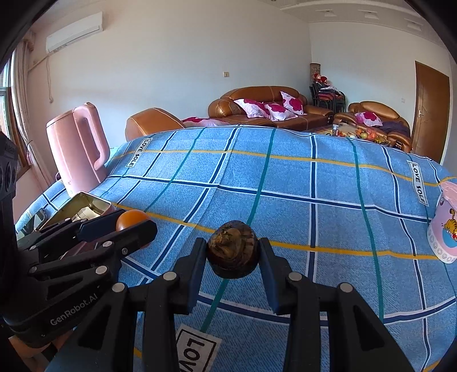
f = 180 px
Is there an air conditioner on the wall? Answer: Yes, a white one.
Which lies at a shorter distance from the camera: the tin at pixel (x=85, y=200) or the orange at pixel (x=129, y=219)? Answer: the orange
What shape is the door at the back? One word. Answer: Rectangular
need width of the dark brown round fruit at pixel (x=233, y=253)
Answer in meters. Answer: 0.035 m
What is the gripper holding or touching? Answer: It is at a dark brown round fruit, which sits between its fingertips.
